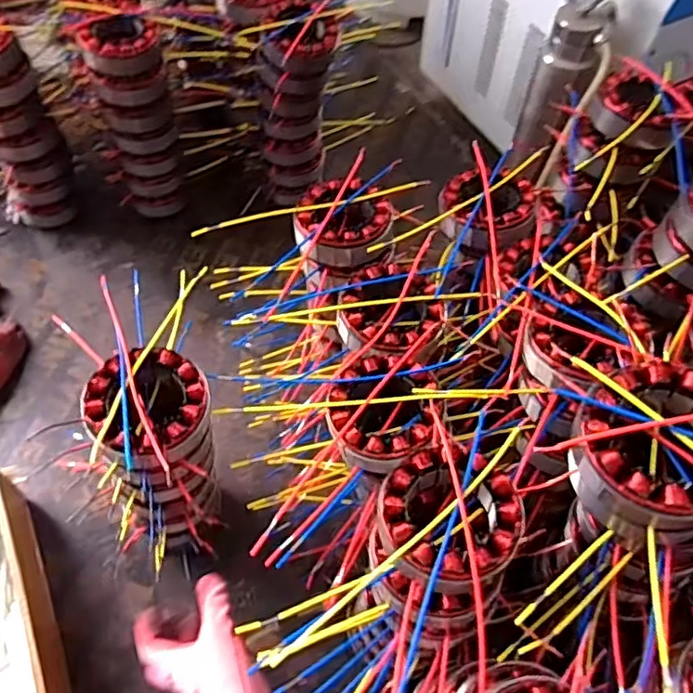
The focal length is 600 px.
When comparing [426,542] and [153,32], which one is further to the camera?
[153,32]

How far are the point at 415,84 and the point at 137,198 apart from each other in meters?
0.493

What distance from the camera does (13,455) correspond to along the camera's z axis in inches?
26.04

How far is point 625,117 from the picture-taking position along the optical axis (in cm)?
54.9

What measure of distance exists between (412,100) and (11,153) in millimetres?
594

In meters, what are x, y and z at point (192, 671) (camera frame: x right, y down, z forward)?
(-0.122, 0.258, 0.480)

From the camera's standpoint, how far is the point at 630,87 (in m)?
0.587

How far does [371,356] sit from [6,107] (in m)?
0.535

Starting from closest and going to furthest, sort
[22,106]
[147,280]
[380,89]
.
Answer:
[22,106], [147,280], [380,89]

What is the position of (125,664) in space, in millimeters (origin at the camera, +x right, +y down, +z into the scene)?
(-208, 300, 571)

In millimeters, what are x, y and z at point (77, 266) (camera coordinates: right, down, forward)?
(-359, -107, 806)

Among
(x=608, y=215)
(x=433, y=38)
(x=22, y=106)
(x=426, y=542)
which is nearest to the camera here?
(x=426, y=542)

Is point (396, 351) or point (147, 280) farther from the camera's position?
point (147, 280)

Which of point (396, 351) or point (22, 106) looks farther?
point (22, 106)

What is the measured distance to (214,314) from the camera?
0.765m

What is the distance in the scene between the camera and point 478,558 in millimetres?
349

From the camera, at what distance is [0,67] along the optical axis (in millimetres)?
651

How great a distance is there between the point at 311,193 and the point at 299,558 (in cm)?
36.5

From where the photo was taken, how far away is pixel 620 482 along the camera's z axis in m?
0.312

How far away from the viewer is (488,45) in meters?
0.802

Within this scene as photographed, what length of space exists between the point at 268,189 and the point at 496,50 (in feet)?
1.160

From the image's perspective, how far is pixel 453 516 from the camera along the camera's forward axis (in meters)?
0.359
